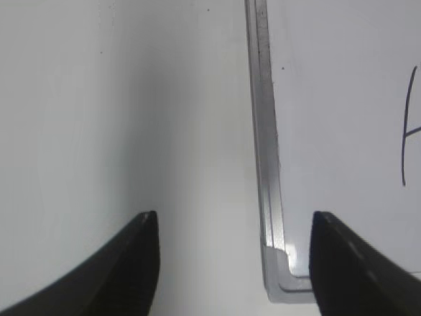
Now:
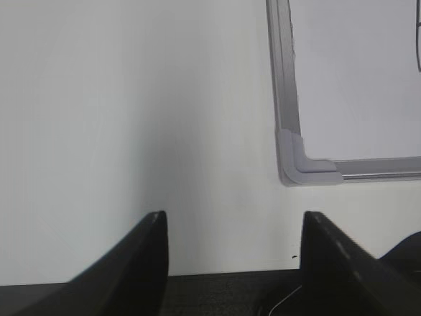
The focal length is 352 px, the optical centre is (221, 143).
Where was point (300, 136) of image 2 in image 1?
[284, 251]
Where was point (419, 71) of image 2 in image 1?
[403, 186]
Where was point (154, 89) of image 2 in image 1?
[140, 197]
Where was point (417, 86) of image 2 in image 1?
[400, 201]
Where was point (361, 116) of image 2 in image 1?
hidden
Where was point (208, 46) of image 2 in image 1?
[194, 151]
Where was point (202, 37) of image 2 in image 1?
[187, 141]
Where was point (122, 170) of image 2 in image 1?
hidden
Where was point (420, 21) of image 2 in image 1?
[407, 131]
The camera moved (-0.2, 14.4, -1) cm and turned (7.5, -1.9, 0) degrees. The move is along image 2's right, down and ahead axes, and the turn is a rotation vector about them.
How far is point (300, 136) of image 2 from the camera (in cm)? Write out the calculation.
Same point in image 1: (284, 251)
Lens distortion: small
Corrected for the turn = (284, 251) rotated by (-7.5, 1.9, 0) degrees = (300, 305)
Disparity in y = 305 − 136 = 169 px
Pixels from centre = 305 − 143 = 162 px
Depth = (focal length × move down − pixels from centre × move ahead) ÷ disparity = (352 × 14.4 − 162 × (-1)) ÷ 169 = (5068.8 − (-162)) ÷ 169 = 5230.8 ÷ 169 = 31.0 cm
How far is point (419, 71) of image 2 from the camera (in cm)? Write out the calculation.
Same point in image 1: (403, 186)
Lens distortion: small
Corrected for the turn = (403, 186) rotated by (-7.5, 1.9, 0) degrees = (423, 235)
Disparity in y = 235 − 71 = 164 px
Pixels from centre = 235 − 143 = 92 px
Depth = (focal length × move down − pixels from centre × move ahead) ÷ disparity = (352 × 14.4 − 92 × (-1)) ÷ 164 = (5068.8 − (-92)) ÷ 164 = 5160.8 ÷ 164 = 31.5 cm
